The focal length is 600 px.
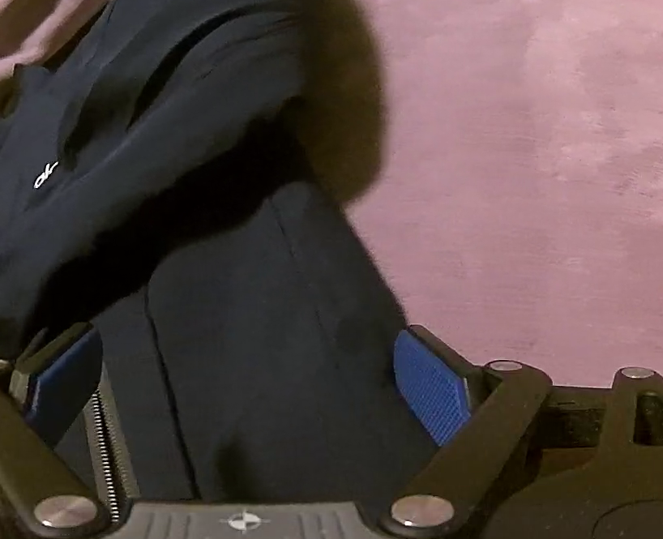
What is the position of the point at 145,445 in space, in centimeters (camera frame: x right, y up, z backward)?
(-6.2, -6.2, -19.8)

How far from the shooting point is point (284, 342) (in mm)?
191

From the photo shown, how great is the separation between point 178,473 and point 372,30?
0.221 metres

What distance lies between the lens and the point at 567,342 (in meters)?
0.154

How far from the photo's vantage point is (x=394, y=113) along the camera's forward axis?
24.5 cm

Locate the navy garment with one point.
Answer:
[186, 98]

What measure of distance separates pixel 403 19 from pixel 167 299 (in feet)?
0.565

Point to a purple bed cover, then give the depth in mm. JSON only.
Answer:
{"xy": [601, 65], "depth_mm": 189}

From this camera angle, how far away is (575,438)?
0.290 ft

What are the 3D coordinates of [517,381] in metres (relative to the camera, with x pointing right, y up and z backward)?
(0.030, -0.018, -0.094)

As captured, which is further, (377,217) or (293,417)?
(377,217)

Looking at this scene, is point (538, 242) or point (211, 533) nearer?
point (211, 533)

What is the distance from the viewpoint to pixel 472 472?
0.229 ft

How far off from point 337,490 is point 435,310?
0.065 meters

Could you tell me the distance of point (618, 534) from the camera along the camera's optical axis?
0.055m

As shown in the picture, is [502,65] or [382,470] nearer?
[382,470]

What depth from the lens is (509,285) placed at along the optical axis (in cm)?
17.4

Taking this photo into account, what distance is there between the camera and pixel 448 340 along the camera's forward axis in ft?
0.594

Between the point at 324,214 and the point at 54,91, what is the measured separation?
382mm
